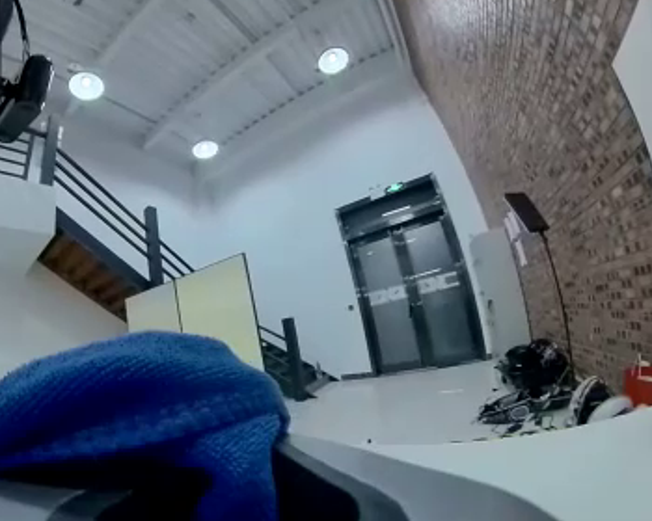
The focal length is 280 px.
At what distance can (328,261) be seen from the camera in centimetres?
558.0

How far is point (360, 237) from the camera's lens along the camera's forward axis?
5544mm

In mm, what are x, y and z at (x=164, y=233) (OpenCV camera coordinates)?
(-3317, -650, 5243)

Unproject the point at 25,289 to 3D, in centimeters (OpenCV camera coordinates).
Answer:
(-403.5, 28.2, 239.7)

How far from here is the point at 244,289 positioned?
2.322m

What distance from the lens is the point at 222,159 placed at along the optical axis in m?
6.657

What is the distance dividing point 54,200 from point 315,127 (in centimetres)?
512.9

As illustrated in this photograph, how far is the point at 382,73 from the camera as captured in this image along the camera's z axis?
5.504 m

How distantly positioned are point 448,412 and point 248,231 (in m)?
5.124

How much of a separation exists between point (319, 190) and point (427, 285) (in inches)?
107.44

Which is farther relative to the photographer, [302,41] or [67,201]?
[302,41]

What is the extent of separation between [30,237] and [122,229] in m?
1.769

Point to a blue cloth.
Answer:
(151,425)

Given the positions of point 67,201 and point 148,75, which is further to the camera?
point 148,75

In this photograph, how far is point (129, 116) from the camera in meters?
4.682

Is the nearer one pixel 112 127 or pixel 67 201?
pixel 67 201

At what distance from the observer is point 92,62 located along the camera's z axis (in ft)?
10.792

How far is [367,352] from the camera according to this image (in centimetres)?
514.7
